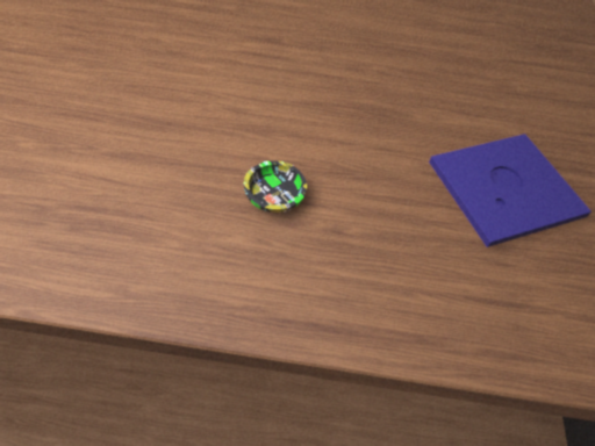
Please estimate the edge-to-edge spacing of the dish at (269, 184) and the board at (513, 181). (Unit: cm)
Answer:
15.7cm.
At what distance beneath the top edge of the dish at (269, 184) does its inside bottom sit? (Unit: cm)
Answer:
1.3cm.
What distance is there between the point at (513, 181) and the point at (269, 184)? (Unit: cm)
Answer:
28.0cm.
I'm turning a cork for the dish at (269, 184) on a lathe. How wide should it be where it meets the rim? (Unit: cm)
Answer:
5.7cm.
